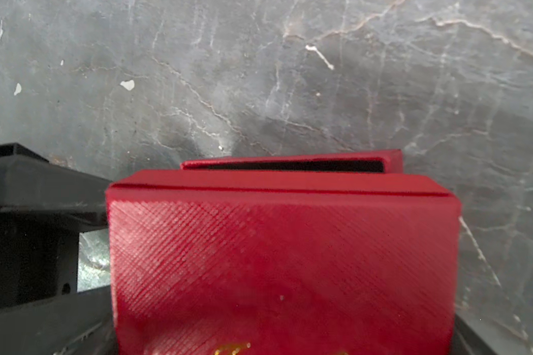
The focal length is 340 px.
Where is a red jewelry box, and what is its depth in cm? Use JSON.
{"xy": [283, 279], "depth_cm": 7.8}
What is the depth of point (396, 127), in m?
0.129
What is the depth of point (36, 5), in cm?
23.5
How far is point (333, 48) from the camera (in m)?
0.140
